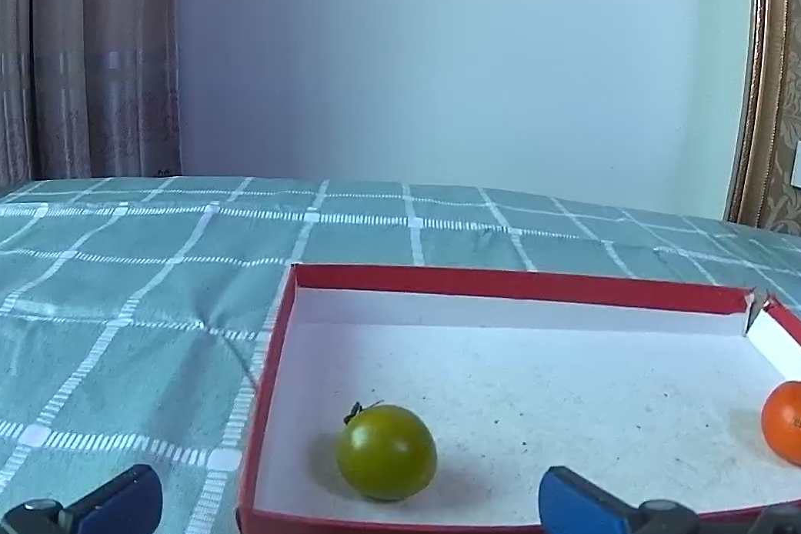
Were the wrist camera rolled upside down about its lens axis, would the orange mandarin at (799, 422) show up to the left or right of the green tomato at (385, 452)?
left
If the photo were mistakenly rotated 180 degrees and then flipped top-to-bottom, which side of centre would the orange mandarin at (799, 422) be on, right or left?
left
